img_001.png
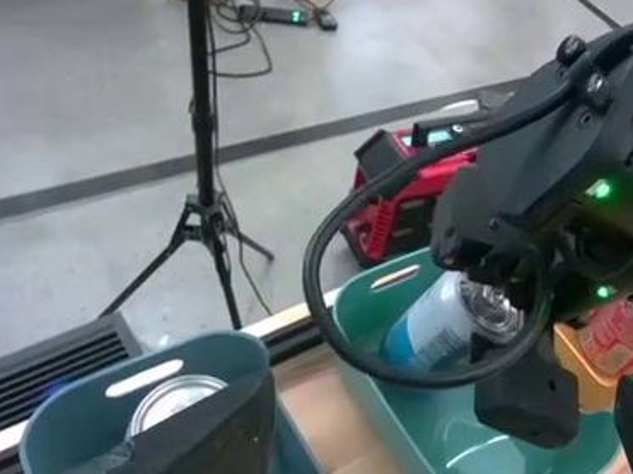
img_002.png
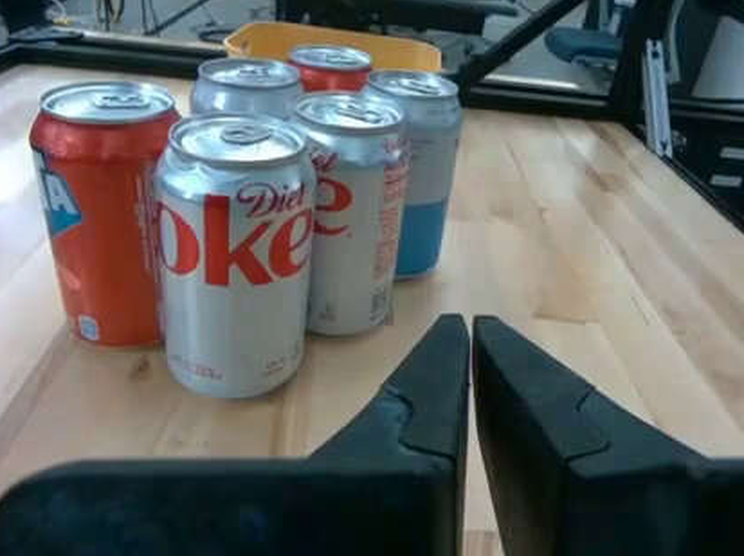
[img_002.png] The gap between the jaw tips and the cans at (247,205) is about 13.3cm.
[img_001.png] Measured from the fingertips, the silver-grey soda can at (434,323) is 25.3cm away.
